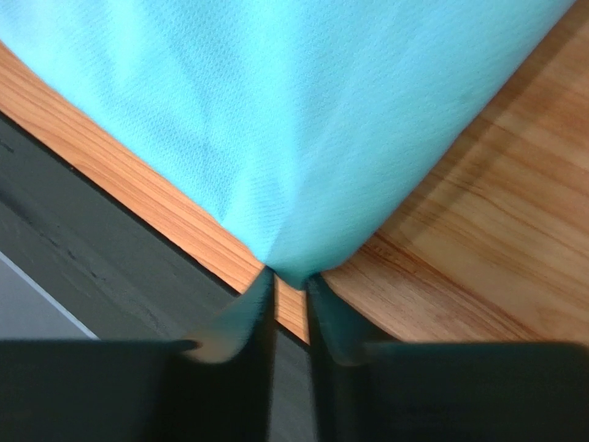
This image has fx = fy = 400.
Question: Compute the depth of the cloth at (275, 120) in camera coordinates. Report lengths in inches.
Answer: Estimated at 4.9 inches.

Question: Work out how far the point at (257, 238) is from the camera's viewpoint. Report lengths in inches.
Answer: Maybe 5.5 inches.

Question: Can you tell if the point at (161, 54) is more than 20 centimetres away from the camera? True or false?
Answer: false

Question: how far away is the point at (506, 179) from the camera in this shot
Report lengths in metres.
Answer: The depth is 0.104 metres.

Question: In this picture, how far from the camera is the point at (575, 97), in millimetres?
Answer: Somewhere near 90 millimetres.

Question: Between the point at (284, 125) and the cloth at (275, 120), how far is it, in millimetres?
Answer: I'd say 3 millimetres.

